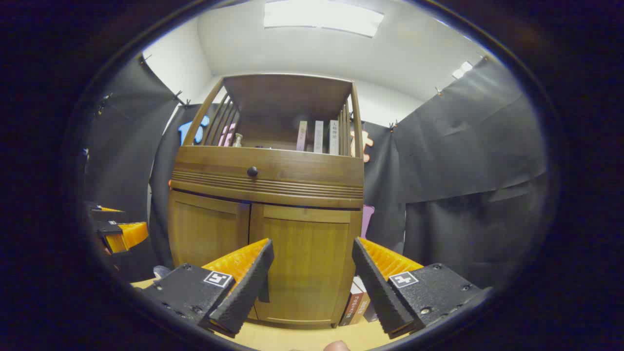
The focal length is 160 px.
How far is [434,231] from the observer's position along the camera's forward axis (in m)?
0.598

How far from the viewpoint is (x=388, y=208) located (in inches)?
39.44

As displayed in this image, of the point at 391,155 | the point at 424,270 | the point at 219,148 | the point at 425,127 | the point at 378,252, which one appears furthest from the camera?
the point at 391,155

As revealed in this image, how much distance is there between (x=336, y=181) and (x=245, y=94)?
0.695 meters

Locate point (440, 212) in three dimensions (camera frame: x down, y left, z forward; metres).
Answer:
(0.194, -0.657, 0.587)

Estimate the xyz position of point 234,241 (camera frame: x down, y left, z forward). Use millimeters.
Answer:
(171, 190, 319)

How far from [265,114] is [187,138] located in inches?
21.20

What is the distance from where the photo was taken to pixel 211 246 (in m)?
0.308

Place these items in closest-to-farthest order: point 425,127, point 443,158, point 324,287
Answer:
point 324,287 < point 443,158 < point 425,127

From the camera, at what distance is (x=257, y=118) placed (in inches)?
32.77

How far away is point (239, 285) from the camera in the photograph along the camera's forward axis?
0.211ft

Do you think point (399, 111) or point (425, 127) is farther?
point (399, 111)

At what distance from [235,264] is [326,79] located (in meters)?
0.757

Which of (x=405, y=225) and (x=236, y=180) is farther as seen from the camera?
(x=405, y=225)

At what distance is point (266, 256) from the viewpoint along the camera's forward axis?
0.406 feet

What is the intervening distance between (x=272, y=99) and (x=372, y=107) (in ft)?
3.573

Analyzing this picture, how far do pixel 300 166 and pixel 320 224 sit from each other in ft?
0.535

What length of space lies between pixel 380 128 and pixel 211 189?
134.2 centimetres

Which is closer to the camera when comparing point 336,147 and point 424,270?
point 424,270

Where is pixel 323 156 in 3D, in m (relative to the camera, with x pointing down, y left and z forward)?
(-0.065, -0.029, 0.397)

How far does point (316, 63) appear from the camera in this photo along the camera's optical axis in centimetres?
133.1

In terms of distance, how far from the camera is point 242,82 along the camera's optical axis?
0.551 metres

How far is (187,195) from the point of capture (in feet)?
1.054
